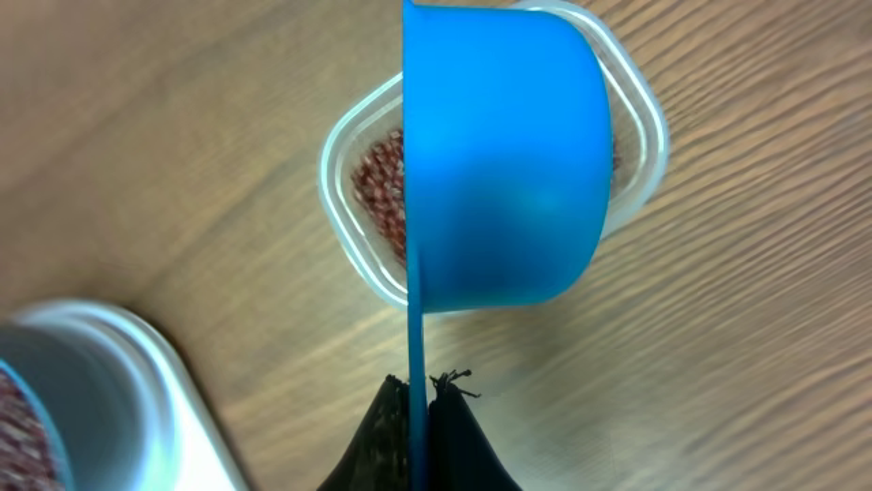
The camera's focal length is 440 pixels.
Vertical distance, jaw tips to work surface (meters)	0.185
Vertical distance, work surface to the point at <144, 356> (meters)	0.027
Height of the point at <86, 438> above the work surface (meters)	0.088
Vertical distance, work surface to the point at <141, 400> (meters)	0.041
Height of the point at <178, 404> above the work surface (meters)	0.023
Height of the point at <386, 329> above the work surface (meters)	0.000
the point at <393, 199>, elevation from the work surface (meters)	0.039
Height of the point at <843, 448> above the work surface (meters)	0.000
